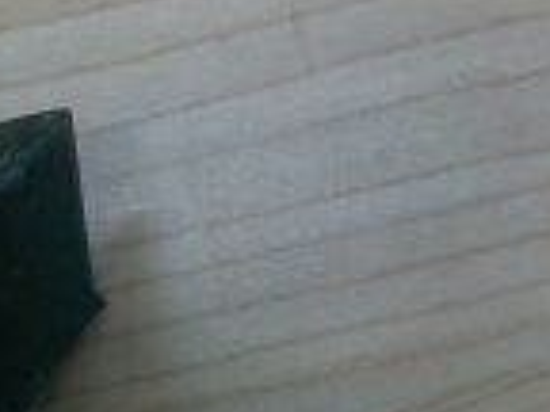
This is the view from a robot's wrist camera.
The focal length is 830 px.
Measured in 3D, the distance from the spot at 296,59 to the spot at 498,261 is 37 mm.
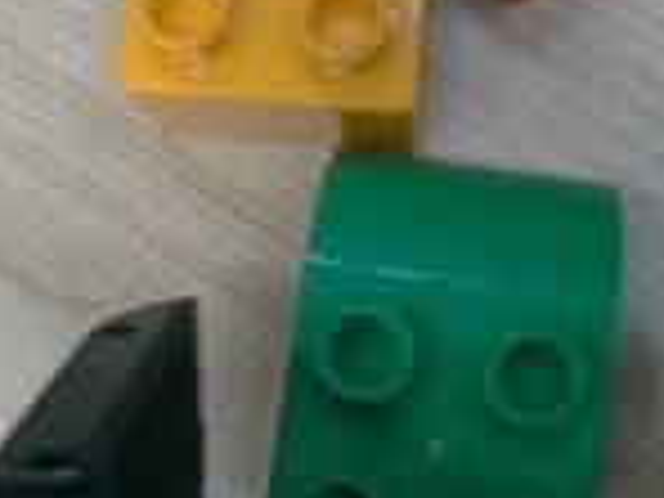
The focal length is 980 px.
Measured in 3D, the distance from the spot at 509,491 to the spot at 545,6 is 59 mm.
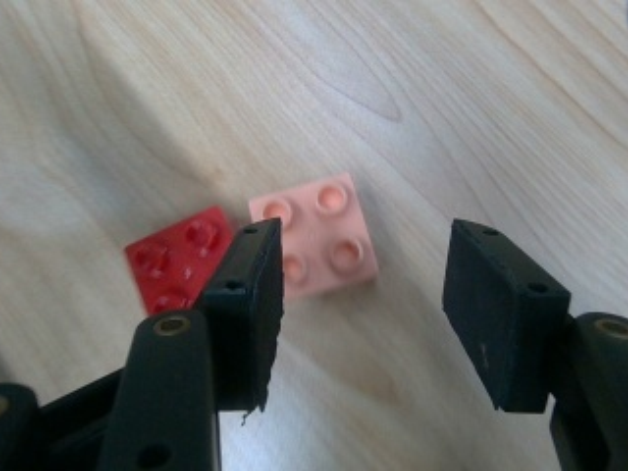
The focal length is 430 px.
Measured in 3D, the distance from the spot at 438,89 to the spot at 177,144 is 94 mm.
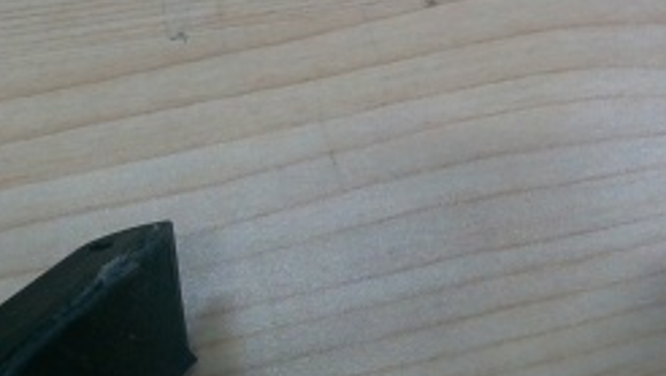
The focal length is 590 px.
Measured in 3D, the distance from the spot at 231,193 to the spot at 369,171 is 26 mm.
